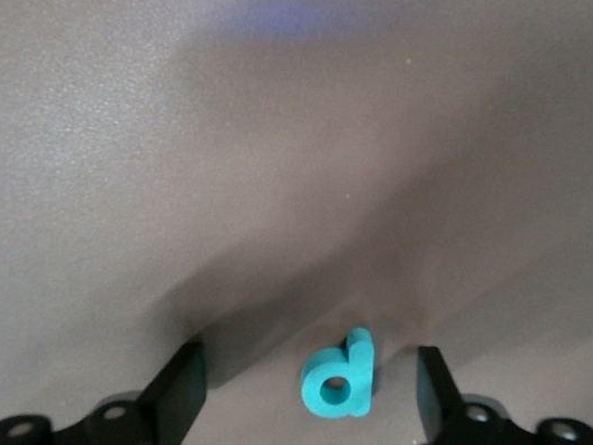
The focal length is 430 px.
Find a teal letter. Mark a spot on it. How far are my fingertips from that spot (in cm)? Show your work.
Where the fingertips would meet: pixel (315, 361), depth ≈ 16.4 cm
Teal letter: pixel (349, 365), depth ≈ 14.5 cm
Forward = object depth − fingertip depth = 14.5 − 16.4 = -1.9 cm
Right of the fingertips ≈ 1.3 cm
Down from the fingertips ≈ -0.6 cm
Total distance = √(forward² + right² + down²) = √((-1.9)² + 1.3² + (-0.6)²) = 2.4 cm
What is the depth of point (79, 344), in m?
0.144
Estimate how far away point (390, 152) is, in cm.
13.2
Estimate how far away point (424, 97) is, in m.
0.127
